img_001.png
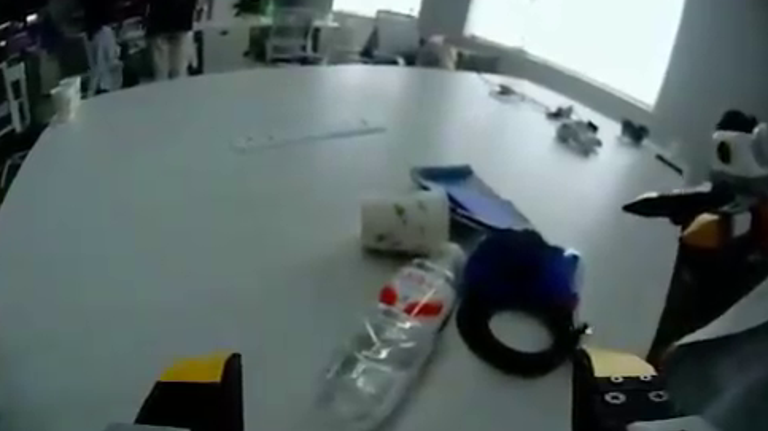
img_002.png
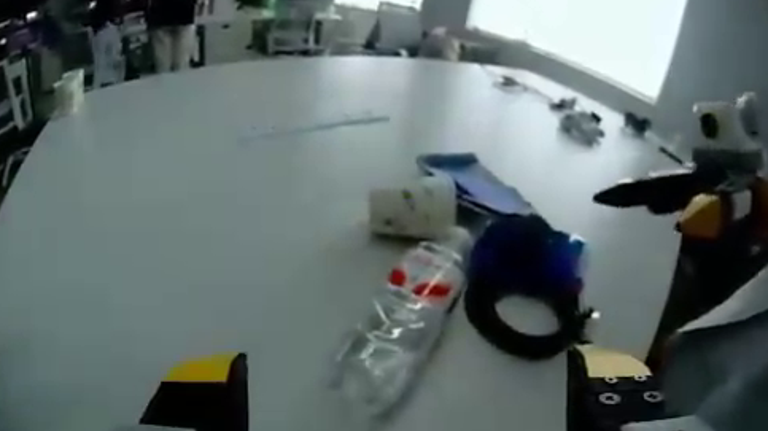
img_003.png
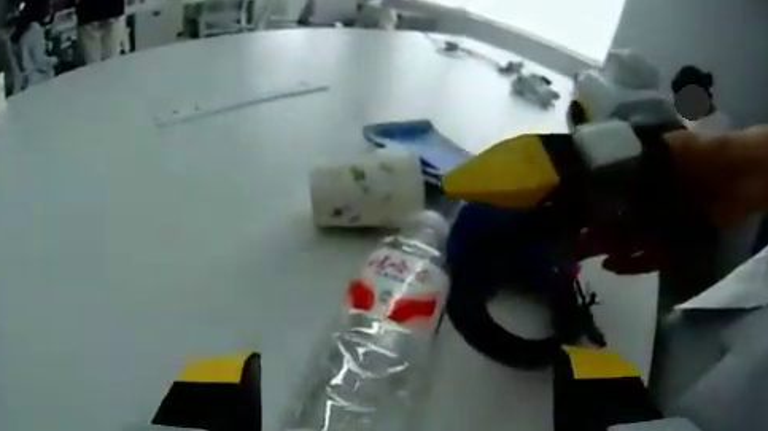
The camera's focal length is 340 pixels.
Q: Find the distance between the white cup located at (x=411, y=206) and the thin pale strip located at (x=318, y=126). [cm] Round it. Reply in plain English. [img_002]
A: The distance from the white cup located at (x=411, y=206) to the thin pale strip located at (x=318, y=126) is 32 centimetres.
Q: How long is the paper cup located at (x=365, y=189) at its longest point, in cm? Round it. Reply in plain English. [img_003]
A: The length of the paper cup located at (x=365, y=189) is about 8 centimetres.
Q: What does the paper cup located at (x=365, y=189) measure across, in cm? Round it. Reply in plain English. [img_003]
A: From the image, the width of the paper cup located at (x=365, y=189) is estimated at 6 centimetres.
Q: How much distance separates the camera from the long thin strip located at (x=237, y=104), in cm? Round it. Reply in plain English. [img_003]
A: The distance from the camera to the long thin strip located at (x=237, y=104) comes out to 44 centimetres.
